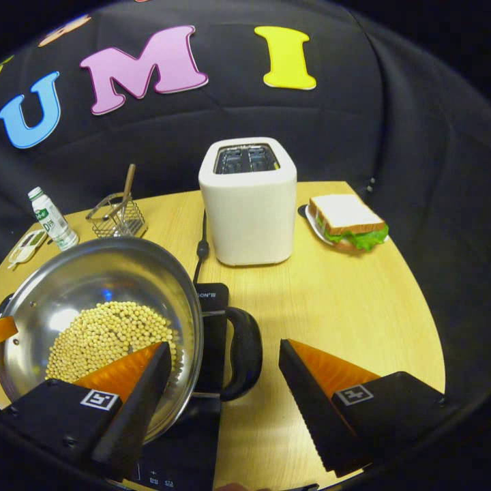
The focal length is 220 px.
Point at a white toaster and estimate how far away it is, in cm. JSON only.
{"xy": [234, 174], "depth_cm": 24.7}
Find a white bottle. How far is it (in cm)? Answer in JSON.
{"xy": [49, 217], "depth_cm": 40.2}
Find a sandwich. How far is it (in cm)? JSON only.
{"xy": [352, 229], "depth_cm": 30.1}
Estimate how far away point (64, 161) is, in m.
0.585
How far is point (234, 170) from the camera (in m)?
0.295
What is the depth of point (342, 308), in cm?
25.7
